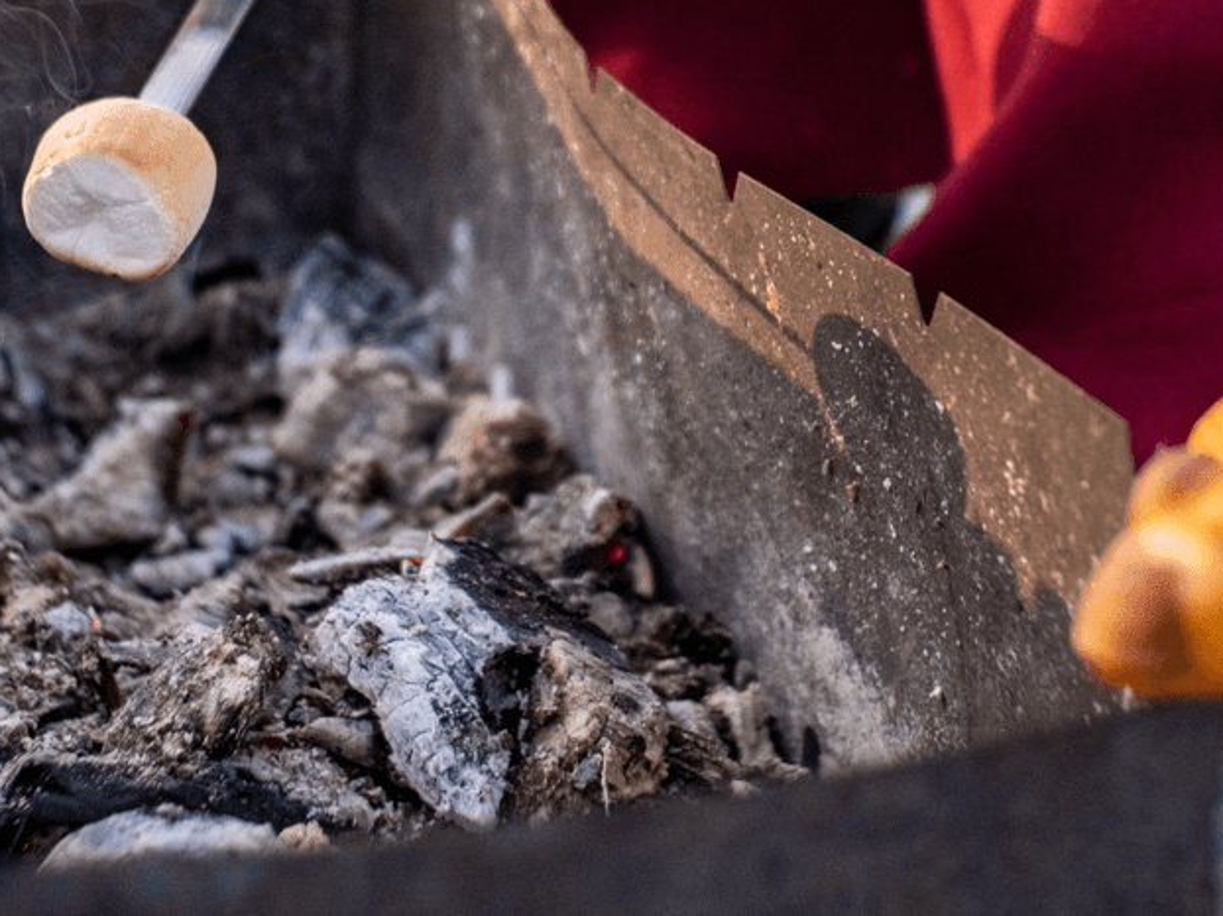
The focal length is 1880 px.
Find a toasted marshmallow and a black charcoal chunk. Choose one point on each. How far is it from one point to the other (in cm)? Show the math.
Toasted marshmallow: pixel (118, 187), depth ≈ 32.2 cm
Black charcoal chunk: pixel (109, 795), depth ≈ 29.3 cm
Gap in the image plane ≈ 9.6 cm
Depth gap = 32.2 - 29.3 = 2.9 cm
Distance = √(gap in the image plane² + depth gap²) = √(9.6² + 2.9²) = 10.0 cm
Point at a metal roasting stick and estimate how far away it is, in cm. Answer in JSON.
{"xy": [152, 144], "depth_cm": 32.2}
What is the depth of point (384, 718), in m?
0.317
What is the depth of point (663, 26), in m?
0.469
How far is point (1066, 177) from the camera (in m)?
0.367
